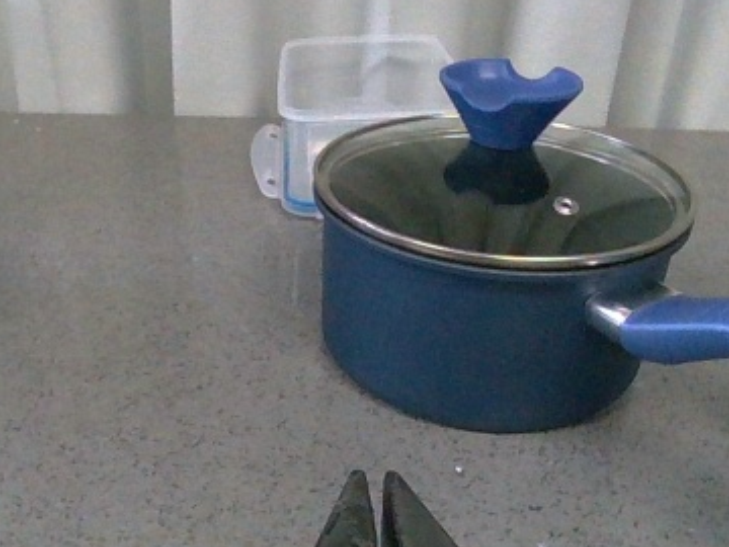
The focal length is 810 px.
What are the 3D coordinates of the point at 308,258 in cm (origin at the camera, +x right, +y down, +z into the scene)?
(-3.5, -0.9, 49.7)

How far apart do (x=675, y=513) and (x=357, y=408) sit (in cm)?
13.6

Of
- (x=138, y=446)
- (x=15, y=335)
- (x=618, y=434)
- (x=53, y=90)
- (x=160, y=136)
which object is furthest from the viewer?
(x=53, y=90)

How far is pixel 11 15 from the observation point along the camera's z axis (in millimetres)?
696

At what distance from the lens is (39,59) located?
71.5 centimetres

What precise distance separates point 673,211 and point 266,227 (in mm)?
264

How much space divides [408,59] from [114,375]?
0.44 m

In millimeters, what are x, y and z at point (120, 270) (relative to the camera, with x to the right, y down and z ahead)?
(-147, -2, 474)

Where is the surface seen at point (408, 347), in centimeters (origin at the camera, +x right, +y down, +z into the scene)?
(1.8, 3.2, 34.5)

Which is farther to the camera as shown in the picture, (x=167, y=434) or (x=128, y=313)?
(x=128, y=313)

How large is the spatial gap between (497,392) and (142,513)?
15.3cm

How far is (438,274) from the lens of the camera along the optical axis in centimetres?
31.9

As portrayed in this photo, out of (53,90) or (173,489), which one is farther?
(53,90)

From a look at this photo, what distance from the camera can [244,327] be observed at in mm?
425

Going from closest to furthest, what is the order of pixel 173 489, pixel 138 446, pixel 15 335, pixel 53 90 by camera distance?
pixel 173 489, pixel 138 446, pixel 15 335, pixel 53 90

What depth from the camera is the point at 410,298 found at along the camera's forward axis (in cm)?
33.2

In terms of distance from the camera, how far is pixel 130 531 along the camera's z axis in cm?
29.3

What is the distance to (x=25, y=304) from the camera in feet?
1.42

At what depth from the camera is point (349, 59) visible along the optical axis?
0.72 meters

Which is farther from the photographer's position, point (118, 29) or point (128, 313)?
point (118, 29)

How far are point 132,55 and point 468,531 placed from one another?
1.909ft

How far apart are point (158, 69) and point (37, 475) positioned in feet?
1.67

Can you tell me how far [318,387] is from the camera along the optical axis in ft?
1.25
